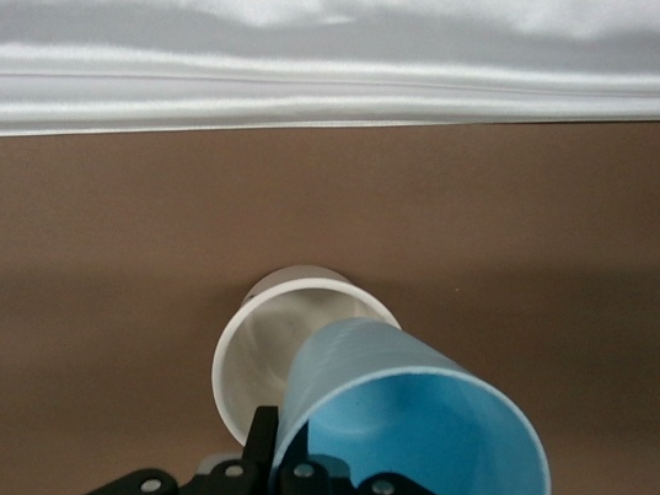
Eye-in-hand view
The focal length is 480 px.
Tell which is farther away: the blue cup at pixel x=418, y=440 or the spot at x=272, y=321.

spot at x=272, y=321

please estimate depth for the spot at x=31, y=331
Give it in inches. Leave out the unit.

11.3

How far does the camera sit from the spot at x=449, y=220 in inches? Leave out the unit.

12.1

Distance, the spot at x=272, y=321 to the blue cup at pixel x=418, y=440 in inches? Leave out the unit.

5.4

